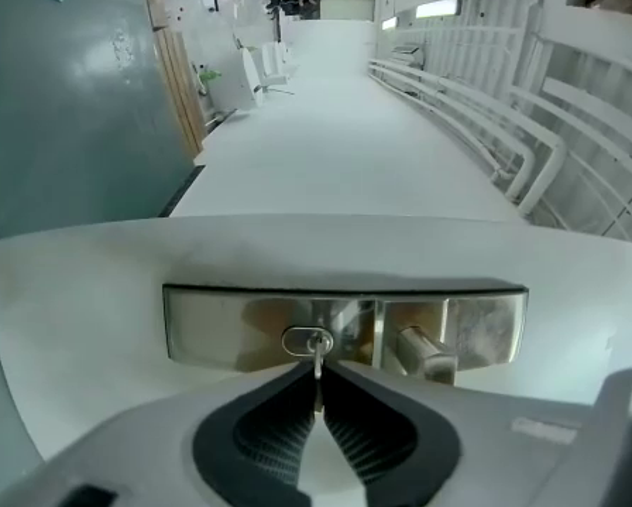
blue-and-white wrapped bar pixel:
No blue-and-white wrapped bar in this image.
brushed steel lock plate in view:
Yep.
